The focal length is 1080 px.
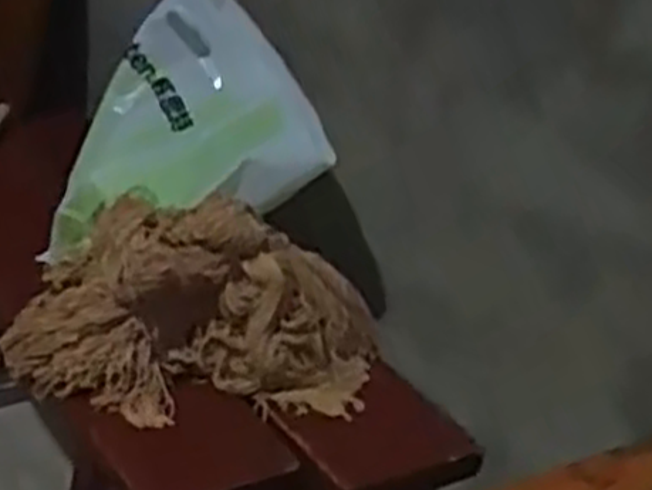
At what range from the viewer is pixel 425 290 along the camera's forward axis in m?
1.242

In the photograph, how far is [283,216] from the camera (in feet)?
3.988

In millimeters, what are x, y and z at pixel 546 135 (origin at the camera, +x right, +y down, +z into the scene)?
(206, -102, 1067)

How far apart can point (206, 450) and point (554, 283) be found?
0.406 meters

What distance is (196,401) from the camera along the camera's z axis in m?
1.036

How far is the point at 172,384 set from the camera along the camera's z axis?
1048 mm

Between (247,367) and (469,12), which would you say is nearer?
(247,367)

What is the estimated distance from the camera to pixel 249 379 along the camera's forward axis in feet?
3.447

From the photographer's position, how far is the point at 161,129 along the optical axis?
1266mm

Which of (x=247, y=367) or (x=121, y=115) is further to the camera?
(x=121, y=115)

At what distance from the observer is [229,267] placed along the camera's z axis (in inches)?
40.44

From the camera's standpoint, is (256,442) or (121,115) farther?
(121,115)

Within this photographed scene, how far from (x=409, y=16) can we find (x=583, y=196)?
0.298 m

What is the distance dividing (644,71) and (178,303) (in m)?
0.460

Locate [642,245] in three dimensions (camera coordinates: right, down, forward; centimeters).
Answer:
(29.6, 0.2, 106.8)

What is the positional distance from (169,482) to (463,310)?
16.81 inches

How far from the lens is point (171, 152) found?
4.130 ft

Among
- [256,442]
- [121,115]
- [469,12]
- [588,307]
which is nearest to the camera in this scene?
[256,442]

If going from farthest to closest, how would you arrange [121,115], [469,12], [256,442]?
[469,12] > [121,115] > [256,442]

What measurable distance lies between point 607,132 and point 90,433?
55.8cm

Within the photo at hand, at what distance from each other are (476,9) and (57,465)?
3.002 ft

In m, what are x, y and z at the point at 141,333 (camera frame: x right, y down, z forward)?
(-0.176, 0.084, 1.019)

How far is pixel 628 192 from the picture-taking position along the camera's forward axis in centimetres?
105.3
